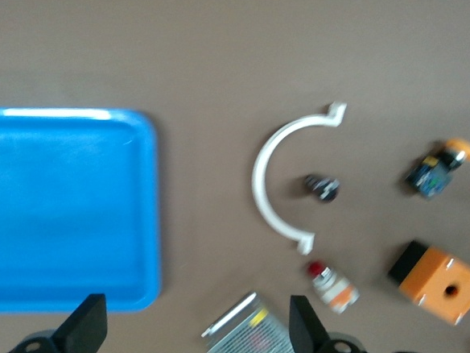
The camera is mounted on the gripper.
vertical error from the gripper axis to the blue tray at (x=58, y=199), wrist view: 3.4 centimetres up.
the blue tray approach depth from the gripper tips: 24.8 centimetres.
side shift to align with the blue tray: 20.0 centimetres to the left.
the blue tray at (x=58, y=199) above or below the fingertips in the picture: Above.
